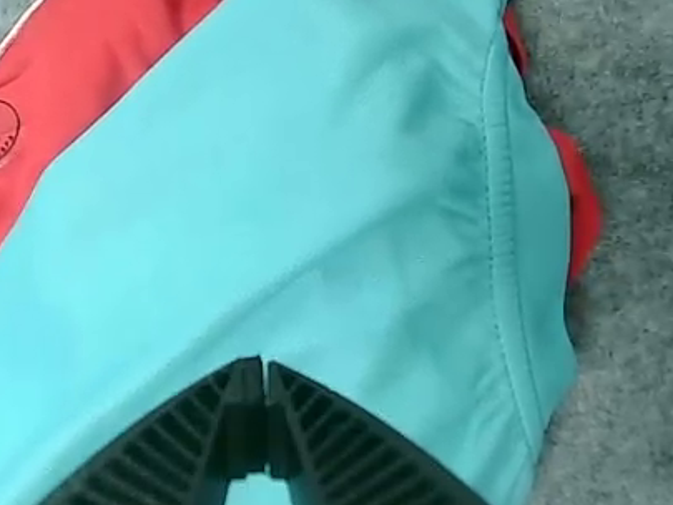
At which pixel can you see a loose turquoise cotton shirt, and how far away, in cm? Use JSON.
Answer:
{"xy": [280, 215], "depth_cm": 21.3}

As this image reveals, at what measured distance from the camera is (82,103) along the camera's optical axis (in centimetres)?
24.1

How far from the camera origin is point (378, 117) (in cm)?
21.2

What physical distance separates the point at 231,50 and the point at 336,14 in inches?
1.31

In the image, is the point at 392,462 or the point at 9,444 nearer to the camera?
the point at 392,462

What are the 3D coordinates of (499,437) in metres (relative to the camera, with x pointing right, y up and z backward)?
(0.048, -0.054, -0.222)

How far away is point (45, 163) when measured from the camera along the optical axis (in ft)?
0.83

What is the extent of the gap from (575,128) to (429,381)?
0.356ft

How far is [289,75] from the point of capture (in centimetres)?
21.8

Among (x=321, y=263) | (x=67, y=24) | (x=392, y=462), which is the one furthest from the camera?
(x=67, y=24)

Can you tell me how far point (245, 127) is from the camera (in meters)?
0.22

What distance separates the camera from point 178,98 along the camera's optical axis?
0.746 ft

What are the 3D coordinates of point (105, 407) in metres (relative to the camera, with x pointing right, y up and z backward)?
(-0.066, -0.044, -0.213)

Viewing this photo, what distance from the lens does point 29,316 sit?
0.23 metres

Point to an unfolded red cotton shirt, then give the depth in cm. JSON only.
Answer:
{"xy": [95, 50], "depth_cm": 23.9}

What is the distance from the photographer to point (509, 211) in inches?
8.59

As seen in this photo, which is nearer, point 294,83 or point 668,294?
point 294,83

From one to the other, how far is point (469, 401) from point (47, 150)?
0.525 feet

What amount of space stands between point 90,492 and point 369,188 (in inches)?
5.23
